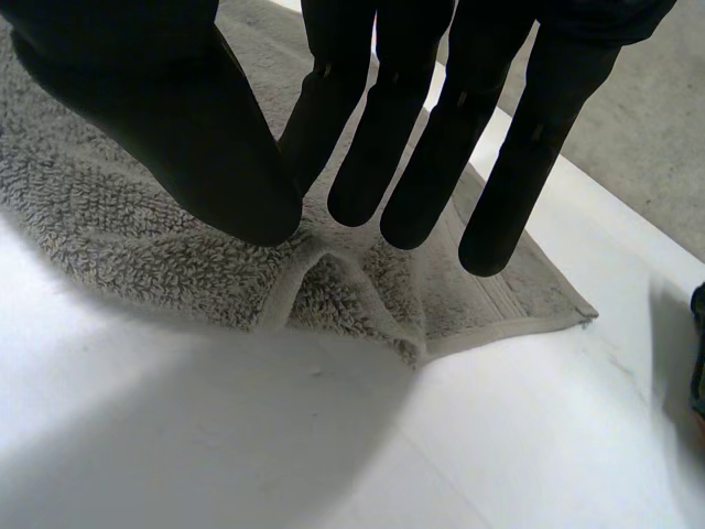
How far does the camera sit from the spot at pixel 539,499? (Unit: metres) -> 0.16 metres
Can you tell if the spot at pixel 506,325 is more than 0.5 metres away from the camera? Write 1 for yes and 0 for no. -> 0
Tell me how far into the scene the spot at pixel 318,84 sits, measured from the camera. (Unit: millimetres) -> 131 millimetres
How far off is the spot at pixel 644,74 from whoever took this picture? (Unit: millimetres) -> 502 millimetres
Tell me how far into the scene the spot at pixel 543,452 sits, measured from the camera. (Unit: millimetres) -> 172 millimetres
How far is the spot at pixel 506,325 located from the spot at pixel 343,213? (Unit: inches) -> 5 inches
